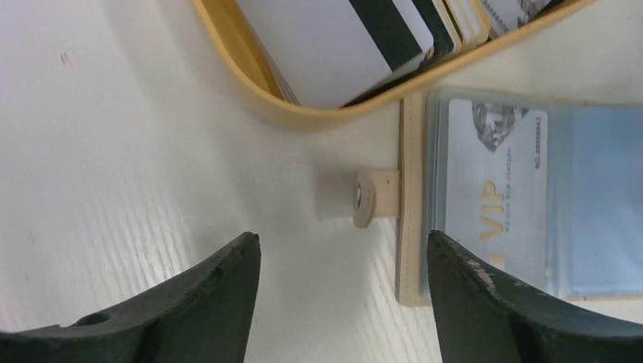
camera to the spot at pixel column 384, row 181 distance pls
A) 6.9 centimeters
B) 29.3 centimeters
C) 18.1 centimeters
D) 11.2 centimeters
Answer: C) 18.1 centimeters
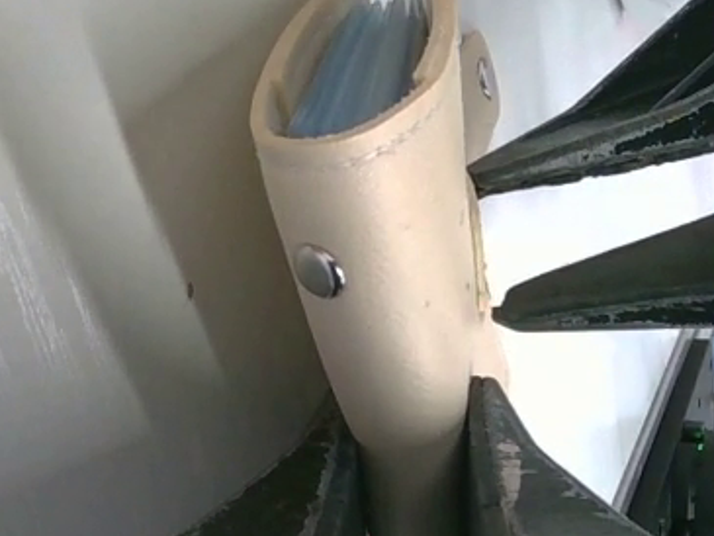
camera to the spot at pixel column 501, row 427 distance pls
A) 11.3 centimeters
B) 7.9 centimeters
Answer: A) 11.3 centimeters
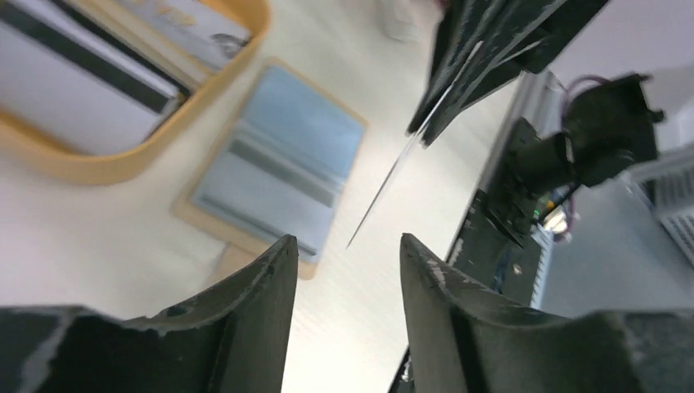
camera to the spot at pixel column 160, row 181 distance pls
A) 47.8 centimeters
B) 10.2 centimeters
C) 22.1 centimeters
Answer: C) 22.1 centimeters
